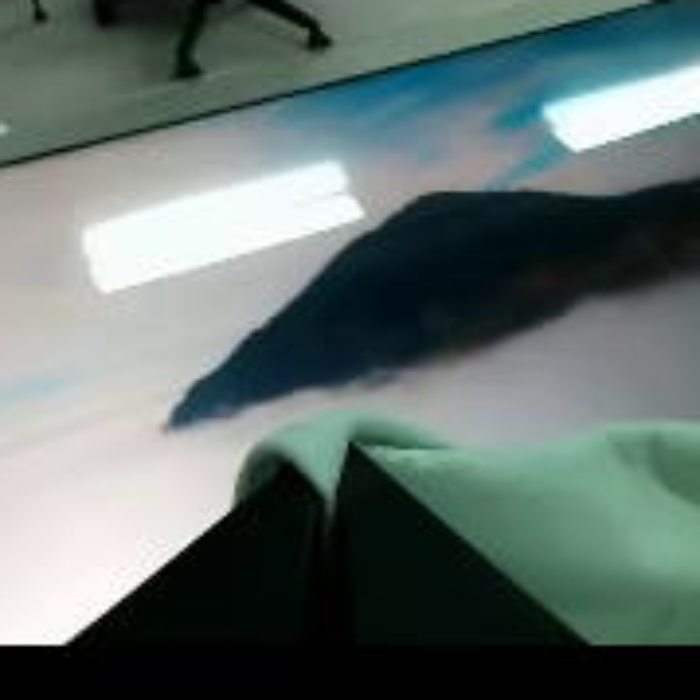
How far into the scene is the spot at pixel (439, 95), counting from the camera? 114.0 centimeters
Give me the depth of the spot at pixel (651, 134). 111.0 centimeters
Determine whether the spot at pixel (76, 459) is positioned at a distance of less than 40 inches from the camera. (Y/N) Y
